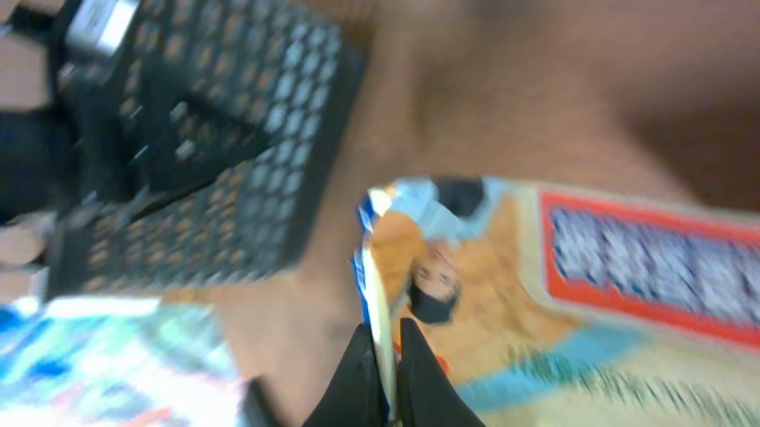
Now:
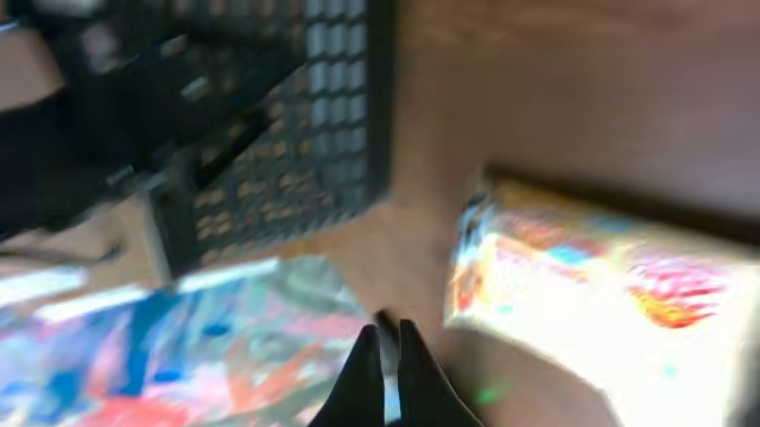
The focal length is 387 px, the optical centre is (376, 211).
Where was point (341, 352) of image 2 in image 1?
[191, 422]
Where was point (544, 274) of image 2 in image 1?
hidden
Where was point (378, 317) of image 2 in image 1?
[250, 384]
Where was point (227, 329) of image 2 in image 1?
[66, 369]
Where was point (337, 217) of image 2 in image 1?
[244, 274]
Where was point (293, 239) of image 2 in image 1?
[193, 285]
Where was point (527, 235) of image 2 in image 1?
hidden
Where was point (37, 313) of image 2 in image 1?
out of view
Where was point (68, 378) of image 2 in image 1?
out of view
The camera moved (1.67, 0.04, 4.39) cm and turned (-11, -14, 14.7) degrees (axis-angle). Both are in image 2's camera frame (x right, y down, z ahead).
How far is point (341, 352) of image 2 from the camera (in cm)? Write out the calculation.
Same point in image 1: (191, 422)
Lens distortion: small
Corrected for the turn = (191, 422) rotated by (11, 14, -14.7) degrees = (347, 347)
Shift in x = 347 − 341 = 6 px, too small to triangulate
Estimated depth ≈ 106.1 cm
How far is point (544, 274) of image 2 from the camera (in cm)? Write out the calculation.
Same point in image 1: hidden, so can't triangulate
Estimated depth ≈ 22.6 cm
